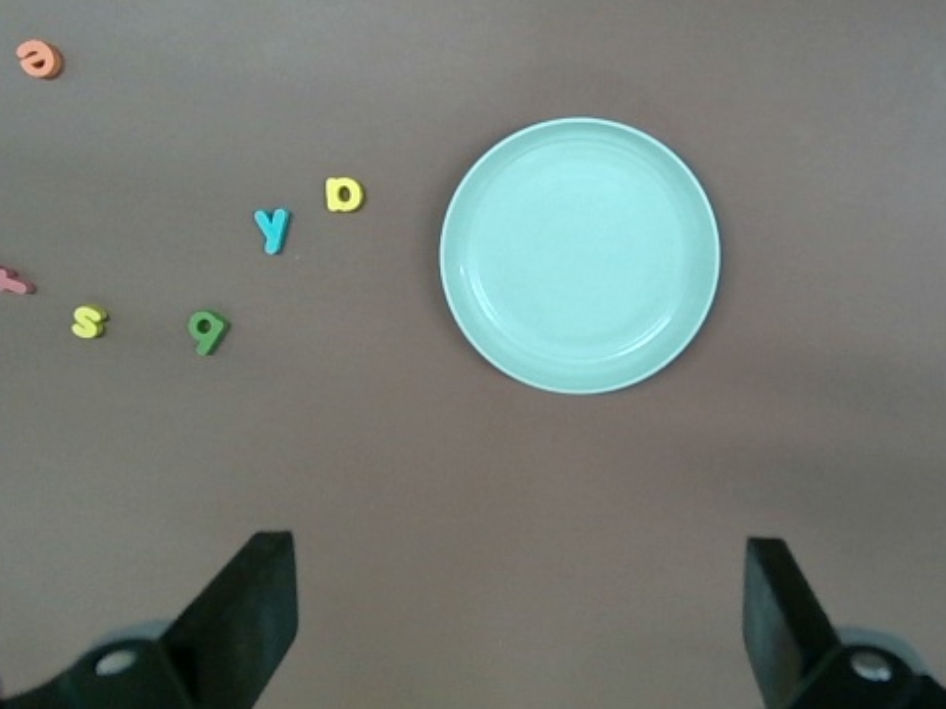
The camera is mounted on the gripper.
The sideways correction needed to align the end effector with the blue plate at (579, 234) is 1.6 centimeters to the right.
For the arm to point straight at the blue plate, its up/down shift in the gripper's own frame is 4.4 centimeters up.
